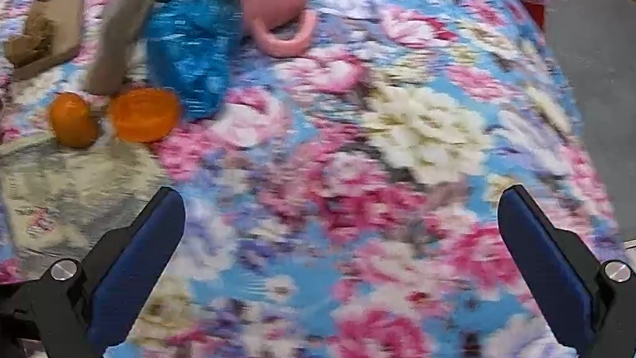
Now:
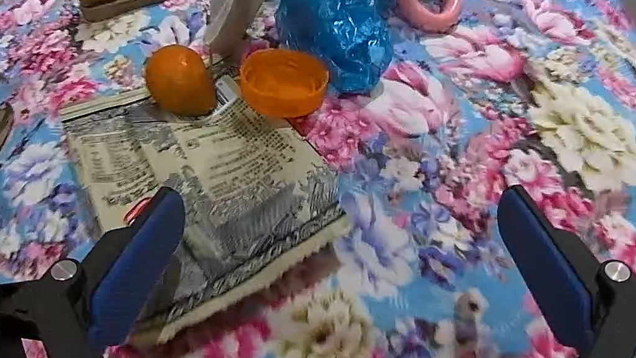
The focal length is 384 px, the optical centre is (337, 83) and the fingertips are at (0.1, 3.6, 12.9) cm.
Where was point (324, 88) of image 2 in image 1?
[171, 115]
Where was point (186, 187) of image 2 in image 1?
[68, 198]
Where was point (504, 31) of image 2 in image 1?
[355, 46]
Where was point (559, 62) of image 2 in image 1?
[405, 66]
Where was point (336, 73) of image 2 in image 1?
[185, 103]
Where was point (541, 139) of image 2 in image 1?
[367, 140]
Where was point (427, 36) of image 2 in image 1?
[279, 61]
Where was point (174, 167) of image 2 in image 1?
[62, 184]
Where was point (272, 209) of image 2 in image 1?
[122, 210]
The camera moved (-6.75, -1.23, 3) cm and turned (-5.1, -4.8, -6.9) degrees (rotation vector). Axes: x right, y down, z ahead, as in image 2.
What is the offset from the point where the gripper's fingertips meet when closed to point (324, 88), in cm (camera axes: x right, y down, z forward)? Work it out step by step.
Match in image 1: (171, 115)
Lens distortion: too large to triangulate
Estimated depth ~ 17.0 cm
Right of the camera = (x - centre x) * depth / focal length = (324 - 337) * 17.0 / 384 = -0.6 cm
Down from the camera = (y - centre y) * depth / focal length = (88 - 83) * 17.0 / 384 = 0.2 cm
Offset = (right, down, depth) - fingertips = (-0.6, 0.2, 17.0) - (0.1, 3.6, 12.9) = (-0.7, -3.4, 4.1) cm
Between the fingers? no
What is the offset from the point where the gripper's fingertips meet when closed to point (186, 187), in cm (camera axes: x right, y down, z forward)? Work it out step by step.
Match in image 1: (68, 198)
Lens distortion: too large to triangulate
Estimated depth ~ 13.5 cm
Right of the camera ~ -5.8 cm
Down from the camera ~ 4.0 cm
Offset = (right, down, depth) - fingertips = (-5.8, 4.0, 13.5) - (0.1, 3.6, 12.9) = (-5.9, 0.4, 0.6) cm
Between the fingers? no
